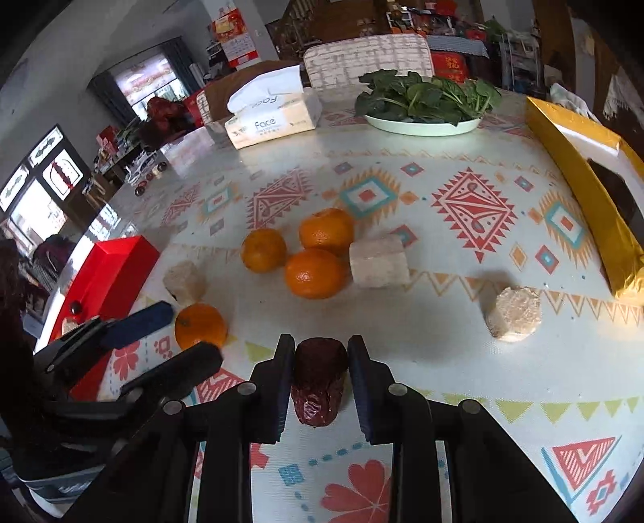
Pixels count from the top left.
With two side-by-side cameras at this spot, which would have the bigger pixel offset between views: the wrinkled dried date at pixel 320,358 or the orange at pixel 262,248?
the wrinkled dried date

If a depth map placed the orange at pixel 262,248 at the distance where the wrinkled dried date at pixel 320,358 really is, would the mapped distance for the orange at pixel 262,248 be too high or too low?
too low

